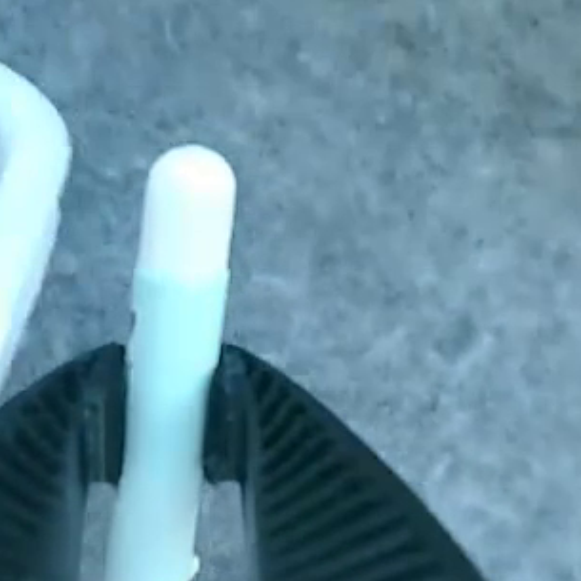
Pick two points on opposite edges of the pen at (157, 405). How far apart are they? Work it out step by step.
Actual size ≈ 1.1 cm
Edge pixels: (128, 402), (204, 410)
Size in the image = sqrt((204 - 128)^2 + (410 - 402)^2) = 76 px
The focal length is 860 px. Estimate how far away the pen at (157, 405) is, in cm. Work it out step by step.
Depth = focal length * actual size / size in the image = 860 * 1.1 / 76 = 12.4 cm
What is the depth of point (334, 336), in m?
0.173
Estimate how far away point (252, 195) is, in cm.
17.1
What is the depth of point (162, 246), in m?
0.119
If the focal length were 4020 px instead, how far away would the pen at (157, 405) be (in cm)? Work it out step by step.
Depth = focal length * actual size / size in the image = 4020 * 1.1 / 76 = 58.2 cm
